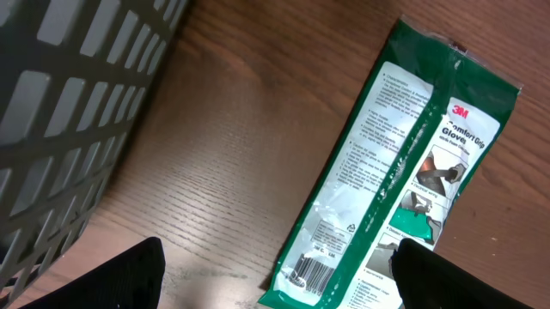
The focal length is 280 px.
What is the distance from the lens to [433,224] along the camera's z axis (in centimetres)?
26.5

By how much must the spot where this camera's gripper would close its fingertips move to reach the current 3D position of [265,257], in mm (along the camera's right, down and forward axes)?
(-10, 68, 184)

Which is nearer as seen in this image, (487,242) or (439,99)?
(439,99)

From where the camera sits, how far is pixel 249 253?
0.912 ft

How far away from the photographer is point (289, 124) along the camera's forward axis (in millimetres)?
263

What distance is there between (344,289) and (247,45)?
249 mm

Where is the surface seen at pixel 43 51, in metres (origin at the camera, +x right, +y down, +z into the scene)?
(-0.073, -0.032, 0.086)

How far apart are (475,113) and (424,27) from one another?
9.4 centimetres

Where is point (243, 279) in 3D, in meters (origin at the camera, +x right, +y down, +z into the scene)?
(-0.034, 0.126, 0.281)

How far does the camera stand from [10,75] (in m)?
0.08

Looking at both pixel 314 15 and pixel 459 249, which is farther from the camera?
pixel 459 249

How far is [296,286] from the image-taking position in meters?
0.27

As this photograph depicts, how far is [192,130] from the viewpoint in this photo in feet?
0.84

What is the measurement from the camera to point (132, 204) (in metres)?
0.26

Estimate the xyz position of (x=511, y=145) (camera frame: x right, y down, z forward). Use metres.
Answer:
(0.239, -0.010, 0.281)

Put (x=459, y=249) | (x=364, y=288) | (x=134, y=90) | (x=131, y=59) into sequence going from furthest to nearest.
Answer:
(x=459, y=249)
(x=364, y=288)
(x=134, y=90)
(x=131, y=59)

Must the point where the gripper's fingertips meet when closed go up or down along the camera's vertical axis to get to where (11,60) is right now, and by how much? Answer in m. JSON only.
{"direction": "up", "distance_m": 0.060}

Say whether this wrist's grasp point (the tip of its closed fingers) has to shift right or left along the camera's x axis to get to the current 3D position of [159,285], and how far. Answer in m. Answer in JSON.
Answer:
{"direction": "left", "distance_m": 0.039}

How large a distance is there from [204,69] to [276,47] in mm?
68

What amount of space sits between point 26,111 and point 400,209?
274 mm

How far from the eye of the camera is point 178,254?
10.76 inches

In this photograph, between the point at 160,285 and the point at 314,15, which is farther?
the point at 314,15

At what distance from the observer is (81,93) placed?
0.12 meters

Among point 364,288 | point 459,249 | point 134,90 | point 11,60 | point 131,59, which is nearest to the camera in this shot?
point 11,60

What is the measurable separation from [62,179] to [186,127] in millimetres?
126

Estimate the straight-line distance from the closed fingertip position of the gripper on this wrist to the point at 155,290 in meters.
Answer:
0.04

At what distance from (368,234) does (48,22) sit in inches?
10.57
